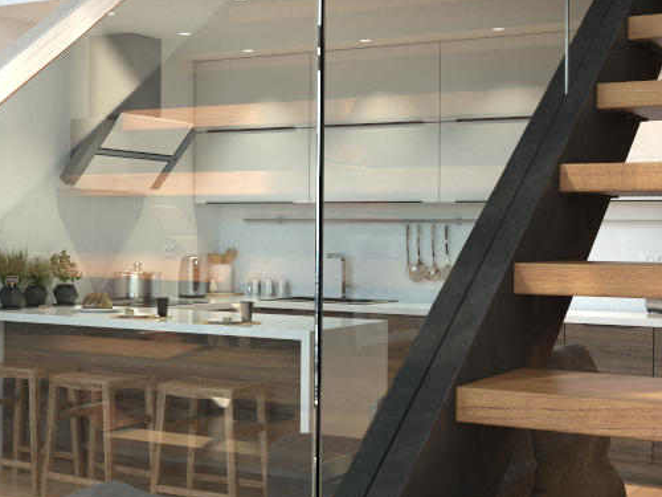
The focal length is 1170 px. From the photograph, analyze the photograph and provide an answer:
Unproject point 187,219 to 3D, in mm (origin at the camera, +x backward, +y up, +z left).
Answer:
(-1174, 29, 145)

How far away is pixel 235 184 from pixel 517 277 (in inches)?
31.6

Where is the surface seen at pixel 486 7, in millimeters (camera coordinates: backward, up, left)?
(-1946, 395, -253)

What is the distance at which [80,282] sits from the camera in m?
1.02

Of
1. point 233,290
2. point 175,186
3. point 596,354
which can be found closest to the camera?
point 175,186

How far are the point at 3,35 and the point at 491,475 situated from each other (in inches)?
193

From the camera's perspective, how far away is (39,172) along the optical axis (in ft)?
3.19

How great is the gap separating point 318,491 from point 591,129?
1.18 meters

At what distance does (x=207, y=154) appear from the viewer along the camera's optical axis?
47.4 inches

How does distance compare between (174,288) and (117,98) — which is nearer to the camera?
(117,98)

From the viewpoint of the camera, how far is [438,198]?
1.77 meters

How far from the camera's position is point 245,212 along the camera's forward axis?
4.18 ft

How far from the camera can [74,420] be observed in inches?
40.2

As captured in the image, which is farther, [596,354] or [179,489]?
[596,354]

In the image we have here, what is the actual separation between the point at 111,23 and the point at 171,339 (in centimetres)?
31

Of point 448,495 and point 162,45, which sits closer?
point 162,45

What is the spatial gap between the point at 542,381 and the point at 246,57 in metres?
0.79

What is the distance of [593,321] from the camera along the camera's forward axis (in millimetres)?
6285

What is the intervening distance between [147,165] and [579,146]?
134 cm

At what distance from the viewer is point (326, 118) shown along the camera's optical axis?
4.73ft

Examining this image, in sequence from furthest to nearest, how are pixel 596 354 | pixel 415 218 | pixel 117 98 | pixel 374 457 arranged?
pixel 596 354 > pixel 415 218 > pixel 374 457 > pixel 117 98

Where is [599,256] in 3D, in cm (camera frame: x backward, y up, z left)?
(-687, -4, -152)

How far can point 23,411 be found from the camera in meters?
0.96
